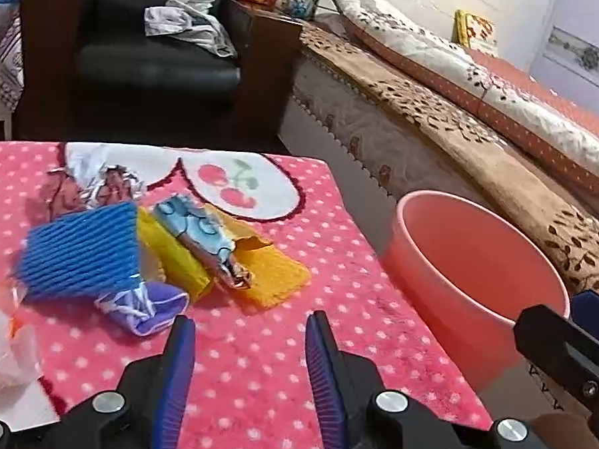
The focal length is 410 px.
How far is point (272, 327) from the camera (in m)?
0.280
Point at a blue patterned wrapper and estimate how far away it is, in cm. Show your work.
Position in the image: (198, 233)
Edges: (167, 199), (251, 280)
Span in pixels = √((251 − 167)² + (280 − 199)²) = 117 px
Actual span ≈ 8.8 cm
Depth = focal length × actual span ÷ span in pixels = 410 × 8.8 ÷ 117 = 30.8 cm
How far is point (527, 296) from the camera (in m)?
0.403
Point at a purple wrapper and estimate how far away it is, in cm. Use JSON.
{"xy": [142, 304], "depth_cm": 24.6}
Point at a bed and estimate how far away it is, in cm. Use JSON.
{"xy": [548, 126], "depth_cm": 74.3}
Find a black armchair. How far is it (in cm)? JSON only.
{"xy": [116, 13], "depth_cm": 135.2}
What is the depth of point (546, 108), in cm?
79.7
